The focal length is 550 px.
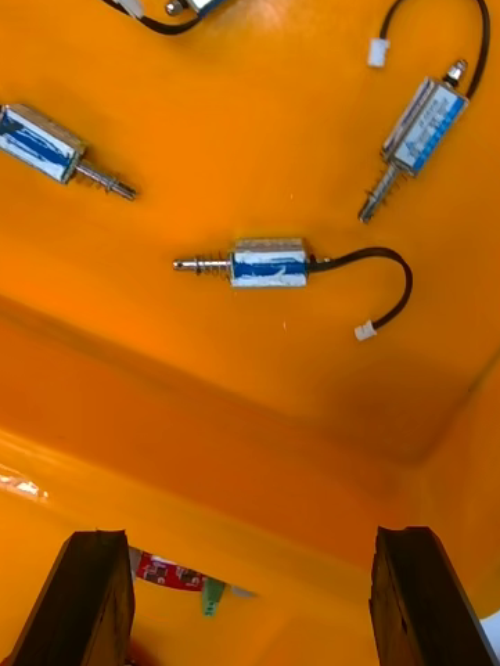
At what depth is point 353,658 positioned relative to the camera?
245mm

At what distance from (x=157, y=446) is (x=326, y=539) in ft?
0.232

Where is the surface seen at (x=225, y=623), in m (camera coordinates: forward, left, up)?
(0.319, 0.014, -0.164)

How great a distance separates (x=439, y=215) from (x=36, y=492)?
0.177 m

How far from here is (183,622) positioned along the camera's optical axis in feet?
1.050

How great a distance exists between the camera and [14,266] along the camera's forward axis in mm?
225

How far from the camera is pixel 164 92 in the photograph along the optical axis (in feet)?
0.621

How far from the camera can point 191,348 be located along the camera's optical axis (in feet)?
0.780

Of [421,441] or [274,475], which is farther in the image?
[421,441]

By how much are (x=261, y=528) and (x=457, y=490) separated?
8.6cm

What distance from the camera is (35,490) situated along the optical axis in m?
0.193

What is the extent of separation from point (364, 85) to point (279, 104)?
0.031 metres

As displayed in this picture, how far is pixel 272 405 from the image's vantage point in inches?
9.77

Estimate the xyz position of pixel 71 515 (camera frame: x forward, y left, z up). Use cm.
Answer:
(19.8, 6.3, -6.4)

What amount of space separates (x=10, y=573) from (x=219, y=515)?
0.183 meters

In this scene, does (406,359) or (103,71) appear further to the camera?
(406,359)

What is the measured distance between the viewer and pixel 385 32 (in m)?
0.173

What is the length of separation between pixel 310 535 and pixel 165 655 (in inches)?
7.49

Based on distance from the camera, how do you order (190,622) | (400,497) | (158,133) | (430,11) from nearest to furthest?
1. (430,11)
2. (158,133)
3. (400,497)
4. (190,622)

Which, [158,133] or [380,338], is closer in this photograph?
[158,133]

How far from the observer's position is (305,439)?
0.814 feet

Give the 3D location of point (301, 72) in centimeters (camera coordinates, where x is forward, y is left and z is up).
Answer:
(18.3, -1.8, 9.1)

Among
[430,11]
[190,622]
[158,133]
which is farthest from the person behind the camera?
[190,622]
